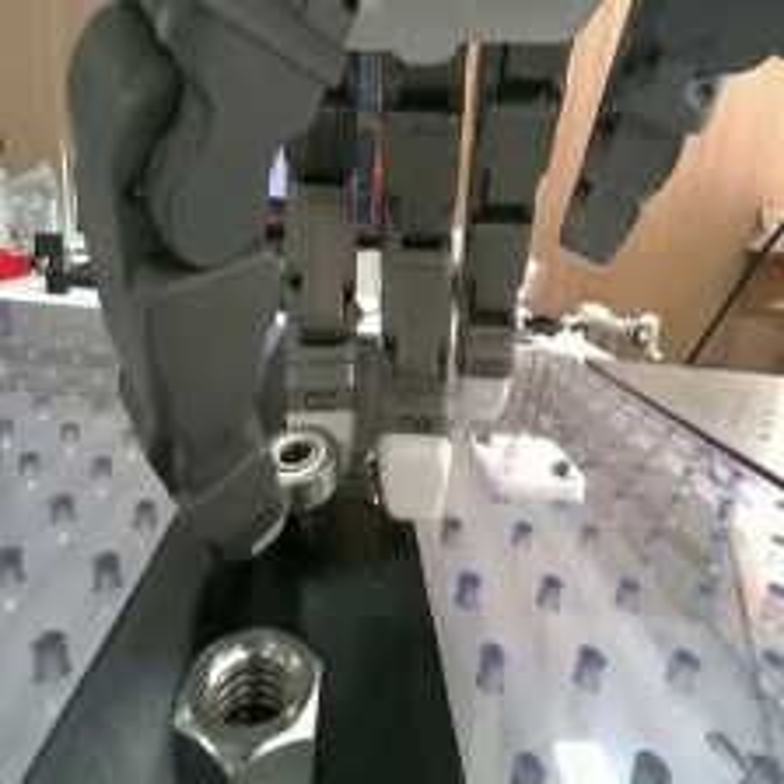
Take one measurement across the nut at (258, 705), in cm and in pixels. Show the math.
Real size ≈ 1.8 cm
Edge pixels: (176, 705), (316, 705)
Size in pixels = 316 - 176 = 140 px
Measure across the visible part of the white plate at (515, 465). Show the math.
Real size ≈ 4.0 cm
Edge pixels: (479, 463), (580, 471)
Size in pixels = √((580 - 479)² + (471 - 463)²) = 101 px
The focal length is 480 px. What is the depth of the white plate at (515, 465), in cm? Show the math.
Distance = focal length × real size / size in pixels = 480 × 4.0 / 101 = 19.0 cm
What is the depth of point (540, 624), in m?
0.12
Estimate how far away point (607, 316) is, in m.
2.49
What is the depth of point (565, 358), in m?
0.40
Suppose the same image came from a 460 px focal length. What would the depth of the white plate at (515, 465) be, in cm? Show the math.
Distance = focal length × real size / size in pixels = 460 × 4.0 / 101 = 18.2 cm
